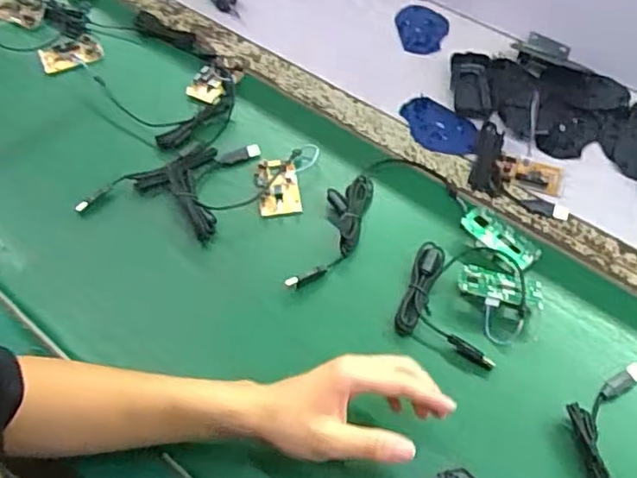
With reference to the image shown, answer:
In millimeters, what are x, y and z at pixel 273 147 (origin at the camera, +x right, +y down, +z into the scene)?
(-54, -110, 741)

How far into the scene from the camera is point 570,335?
580 millimetres

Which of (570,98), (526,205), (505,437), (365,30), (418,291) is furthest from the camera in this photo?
(365,30)

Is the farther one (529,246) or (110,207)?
(110,207)

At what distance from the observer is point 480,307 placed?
60.6cm

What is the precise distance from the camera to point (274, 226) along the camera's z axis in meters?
0.677

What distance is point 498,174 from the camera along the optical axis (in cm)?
70.0

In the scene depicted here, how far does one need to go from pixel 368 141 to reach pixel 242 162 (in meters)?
0.155

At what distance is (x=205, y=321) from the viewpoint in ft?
2.062

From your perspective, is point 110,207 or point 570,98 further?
point 570,98

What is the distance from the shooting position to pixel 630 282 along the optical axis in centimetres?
61.9

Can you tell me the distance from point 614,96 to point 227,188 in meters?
0.496

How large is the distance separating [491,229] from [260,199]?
9.88 inches

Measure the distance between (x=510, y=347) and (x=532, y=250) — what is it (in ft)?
0.363

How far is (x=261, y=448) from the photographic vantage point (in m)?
0.526

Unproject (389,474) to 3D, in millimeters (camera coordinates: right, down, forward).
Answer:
(59, 194, 510)

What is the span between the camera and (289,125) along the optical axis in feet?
2.547

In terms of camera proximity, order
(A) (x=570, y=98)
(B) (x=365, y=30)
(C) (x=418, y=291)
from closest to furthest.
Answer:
1. (C) (x=418, y=291)
2. (A) (x=570, y=98)
3. (B) (x=365, y=30)

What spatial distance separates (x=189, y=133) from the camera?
2.477ft

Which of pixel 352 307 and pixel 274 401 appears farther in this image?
pixel 352 307

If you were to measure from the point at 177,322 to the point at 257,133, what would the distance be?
0.853 feet

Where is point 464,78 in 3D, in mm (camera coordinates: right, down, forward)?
(191, -210, 810)

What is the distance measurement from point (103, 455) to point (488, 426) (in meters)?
0.327
